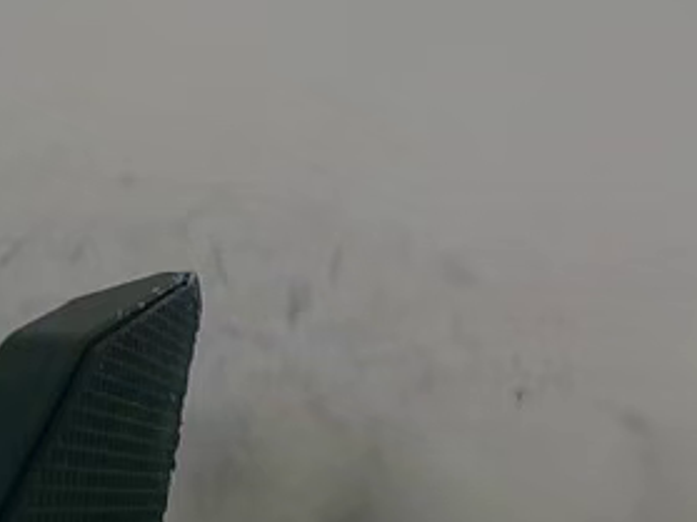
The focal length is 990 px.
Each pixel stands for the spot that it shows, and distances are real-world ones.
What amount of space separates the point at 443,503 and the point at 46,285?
7.9cm

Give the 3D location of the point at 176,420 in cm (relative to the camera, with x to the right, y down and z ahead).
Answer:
(-1.7, 1.6, 10.1)

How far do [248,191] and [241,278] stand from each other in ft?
0.087

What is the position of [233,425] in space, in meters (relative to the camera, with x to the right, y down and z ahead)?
(-0.018, 0.026, 0.162)

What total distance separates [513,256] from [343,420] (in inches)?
2.24

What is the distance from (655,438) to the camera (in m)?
0.168

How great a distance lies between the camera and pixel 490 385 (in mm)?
176

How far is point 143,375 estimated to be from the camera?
0.090m

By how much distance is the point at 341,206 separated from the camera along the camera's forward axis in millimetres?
208

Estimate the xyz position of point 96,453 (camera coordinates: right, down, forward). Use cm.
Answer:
(-1.9, 1.5, 7.9)

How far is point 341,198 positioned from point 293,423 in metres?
0.061

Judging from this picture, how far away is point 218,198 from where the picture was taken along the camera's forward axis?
20.4 centimetres

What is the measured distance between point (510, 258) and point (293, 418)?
0.201ft

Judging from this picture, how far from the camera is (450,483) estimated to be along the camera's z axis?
0.159 meters

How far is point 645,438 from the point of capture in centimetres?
16.8

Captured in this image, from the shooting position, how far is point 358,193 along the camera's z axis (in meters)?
0.212

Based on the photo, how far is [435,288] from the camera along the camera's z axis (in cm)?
19.2
